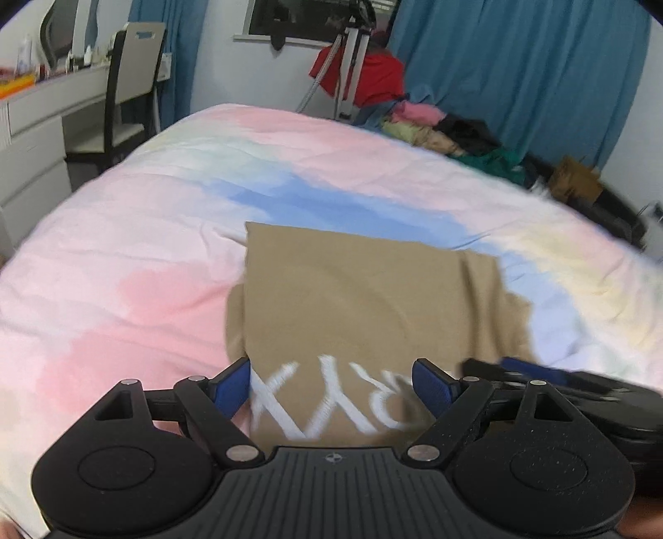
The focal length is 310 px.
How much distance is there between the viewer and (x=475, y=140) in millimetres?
1176

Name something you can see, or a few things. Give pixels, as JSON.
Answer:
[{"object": "tan T-shirt", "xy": [356, 299]}]

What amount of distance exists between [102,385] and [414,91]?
1610 mm

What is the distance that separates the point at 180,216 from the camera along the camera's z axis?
26.5 cm

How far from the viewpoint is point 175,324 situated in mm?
184

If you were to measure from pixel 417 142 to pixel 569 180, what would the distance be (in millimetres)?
957

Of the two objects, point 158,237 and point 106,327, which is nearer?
point 106,327

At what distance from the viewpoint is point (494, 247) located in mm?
390

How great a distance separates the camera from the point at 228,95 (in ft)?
4.581

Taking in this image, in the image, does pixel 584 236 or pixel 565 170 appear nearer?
pixel 584 236

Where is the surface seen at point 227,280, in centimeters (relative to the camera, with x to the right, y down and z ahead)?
(-8.2, -0.6, 22.3)

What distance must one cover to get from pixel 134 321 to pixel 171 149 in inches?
12.25

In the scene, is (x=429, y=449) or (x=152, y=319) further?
(x=152, y=319)

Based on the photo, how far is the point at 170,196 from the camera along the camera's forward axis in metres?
0.285

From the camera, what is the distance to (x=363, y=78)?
1057 millimetres

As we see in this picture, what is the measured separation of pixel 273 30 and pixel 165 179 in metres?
1.525

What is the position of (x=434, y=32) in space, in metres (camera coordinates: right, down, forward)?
(0.479, -1.240, 1.045)

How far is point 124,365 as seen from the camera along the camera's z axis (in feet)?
0.499
